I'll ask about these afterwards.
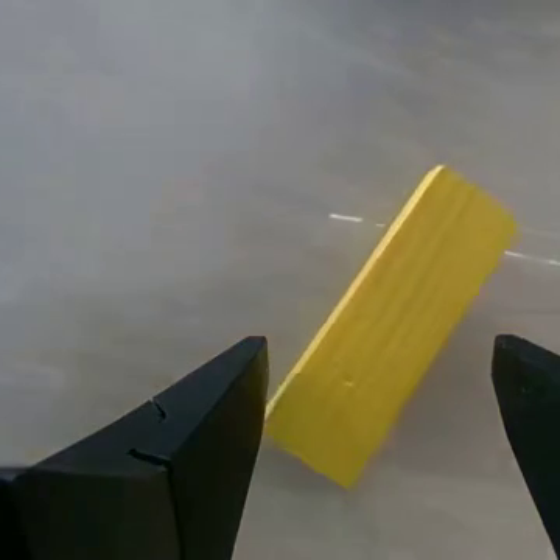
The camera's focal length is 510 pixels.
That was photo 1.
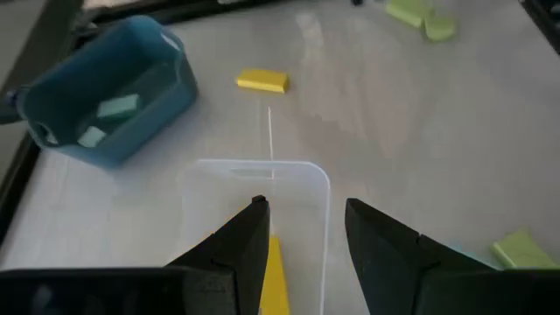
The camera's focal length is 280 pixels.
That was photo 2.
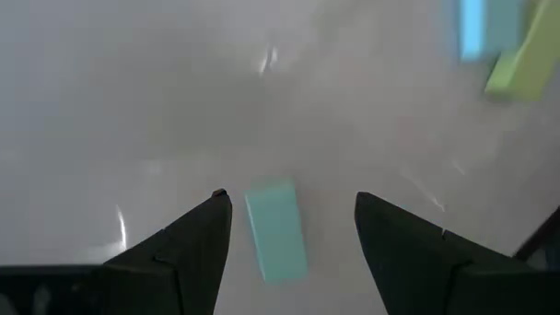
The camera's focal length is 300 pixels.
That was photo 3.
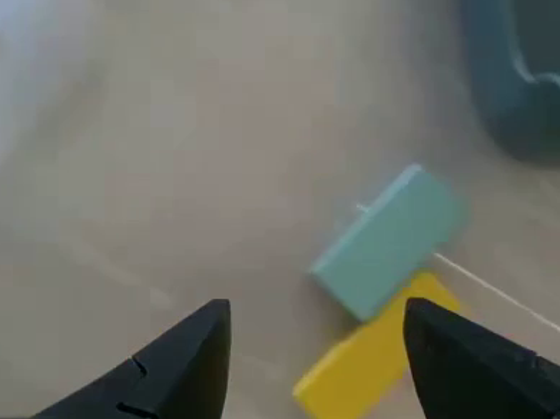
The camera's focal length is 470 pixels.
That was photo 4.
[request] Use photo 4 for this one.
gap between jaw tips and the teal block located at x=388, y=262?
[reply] roughly 7.2 centimeters
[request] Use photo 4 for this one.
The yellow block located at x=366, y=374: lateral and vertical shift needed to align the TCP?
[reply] 1.9 centimeters to the right; 5.0 centimeters down
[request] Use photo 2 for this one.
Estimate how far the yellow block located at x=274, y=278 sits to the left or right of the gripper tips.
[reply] 1.8 centimeters to the left
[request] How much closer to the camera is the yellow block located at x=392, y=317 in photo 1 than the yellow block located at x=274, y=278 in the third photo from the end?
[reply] 16.1 centimeters
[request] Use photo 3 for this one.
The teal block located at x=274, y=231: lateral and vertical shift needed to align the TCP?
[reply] 0.6 centimeters to the left; 5.9 centimeters down
